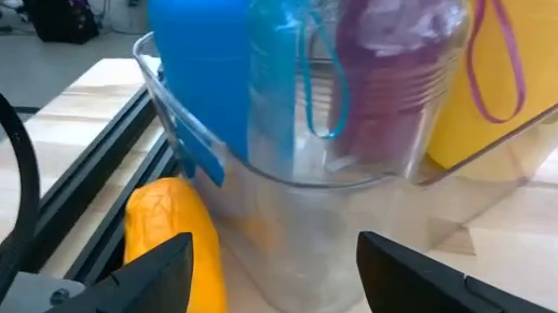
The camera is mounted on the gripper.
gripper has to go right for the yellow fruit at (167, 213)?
no

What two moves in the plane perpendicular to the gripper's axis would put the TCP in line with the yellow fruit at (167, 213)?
left: 0.050 m and down: 0.020 m

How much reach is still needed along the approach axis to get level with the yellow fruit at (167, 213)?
0.067 m

